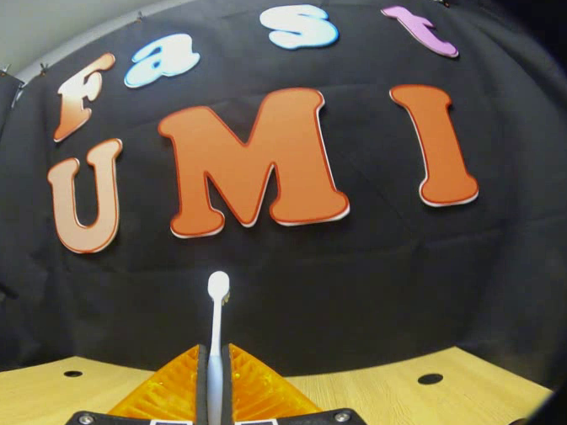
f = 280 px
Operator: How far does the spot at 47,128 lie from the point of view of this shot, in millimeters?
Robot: About 638 mm from the camera.
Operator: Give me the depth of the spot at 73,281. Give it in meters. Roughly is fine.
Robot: Close to 0.57 m.
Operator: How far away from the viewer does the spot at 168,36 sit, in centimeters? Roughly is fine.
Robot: About 62 cm from the camera.
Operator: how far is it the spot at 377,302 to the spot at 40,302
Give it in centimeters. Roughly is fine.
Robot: approx 91 cm
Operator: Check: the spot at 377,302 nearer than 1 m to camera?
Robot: yes
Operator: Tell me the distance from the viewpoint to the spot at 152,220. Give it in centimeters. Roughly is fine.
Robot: About 55 cm.
